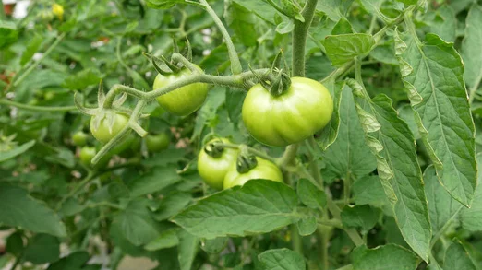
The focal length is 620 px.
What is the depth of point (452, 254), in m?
0.497
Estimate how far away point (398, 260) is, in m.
0.465
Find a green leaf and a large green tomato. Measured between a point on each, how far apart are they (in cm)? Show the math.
Green leaf: at (440, 110), depth ≈ 39.7 cm
Large green tomato: at (287, 112), depth ≈ 39.1 cm
Gap across the image ≈ 9.8 cm
Depth gap = 39.7 - 39.1 = 0.6 cm
Distance = sqrt(gap across the image^2 + depth gap^2) = sqrt(9.8^2 + 0.6^2) = 9.8 cm
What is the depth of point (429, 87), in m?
0.401
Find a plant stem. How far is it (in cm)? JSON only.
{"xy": [217, 21], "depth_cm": 43.3}
